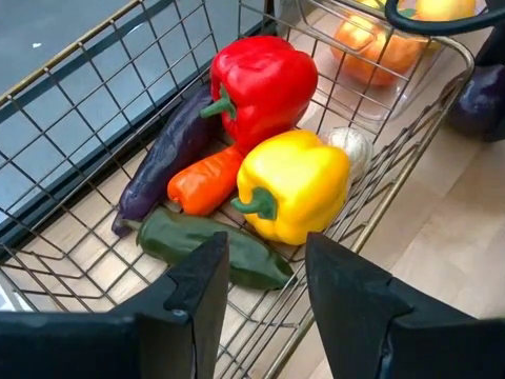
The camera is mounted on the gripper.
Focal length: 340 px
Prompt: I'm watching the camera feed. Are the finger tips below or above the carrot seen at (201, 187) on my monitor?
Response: below

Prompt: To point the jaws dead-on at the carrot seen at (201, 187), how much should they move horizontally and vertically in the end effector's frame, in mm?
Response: left by 36 mm / down by 33 mm

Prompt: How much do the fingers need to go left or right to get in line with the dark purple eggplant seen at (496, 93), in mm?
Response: right by 212 mm

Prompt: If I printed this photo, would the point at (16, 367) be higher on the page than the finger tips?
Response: no

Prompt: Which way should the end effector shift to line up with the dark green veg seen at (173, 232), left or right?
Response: left

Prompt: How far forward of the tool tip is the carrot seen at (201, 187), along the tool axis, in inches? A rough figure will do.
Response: 6 in

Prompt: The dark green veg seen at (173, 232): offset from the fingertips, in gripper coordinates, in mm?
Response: left by 55 mm / down by 59 mm / forward by 132 mm

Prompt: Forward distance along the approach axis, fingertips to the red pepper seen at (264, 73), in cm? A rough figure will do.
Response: 16 cm

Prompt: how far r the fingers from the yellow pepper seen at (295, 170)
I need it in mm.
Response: 131 mm

